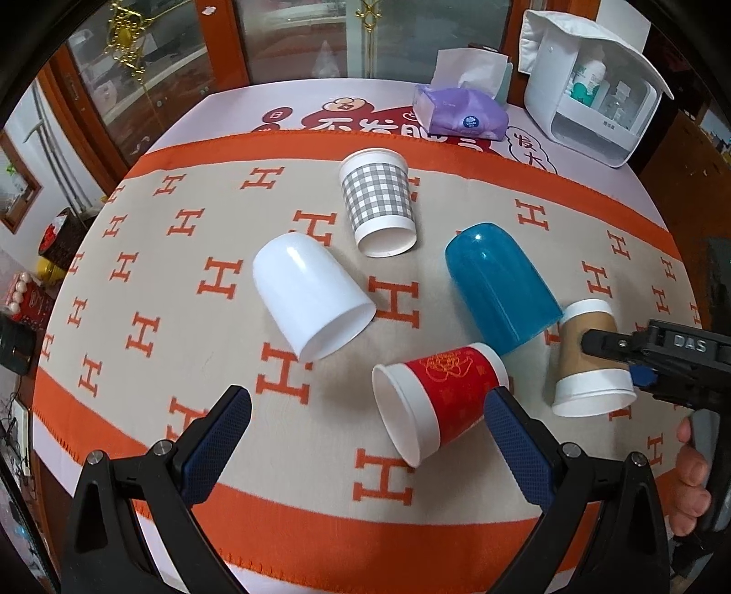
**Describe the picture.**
Five cups lie or stand on a patterned beige and orange tablecloth, with gripper jaws in front and a hand holding another gripper at the right.

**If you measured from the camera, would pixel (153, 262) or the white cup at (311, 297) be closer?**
white cup at (311, 297)

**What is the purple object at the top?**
It is a pack of tissues.

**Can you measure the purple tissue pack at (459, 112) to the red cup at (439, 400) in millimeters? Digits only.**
398

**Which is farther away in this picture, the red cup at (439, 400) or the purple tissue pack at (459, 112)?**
purple tissue pack

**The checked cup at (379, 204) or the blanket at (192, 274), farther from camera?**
blanket

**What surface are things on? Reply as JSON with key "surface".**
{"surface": "table covered with a beige and orange cloth"}

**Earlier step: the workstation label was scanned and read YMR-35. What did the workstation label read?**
The workstation label read YMR-35.

